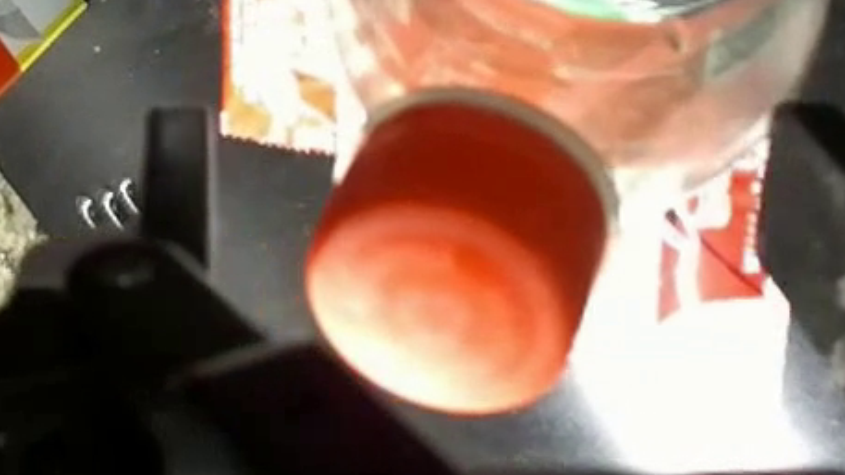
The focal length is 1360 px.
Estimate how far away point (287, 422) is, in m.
0.093
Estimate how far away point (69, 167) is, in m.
0.458
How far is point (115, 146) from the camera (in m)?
0.445
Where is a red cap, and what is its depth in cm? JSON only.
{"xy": [466, 217], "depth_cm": 13.4}
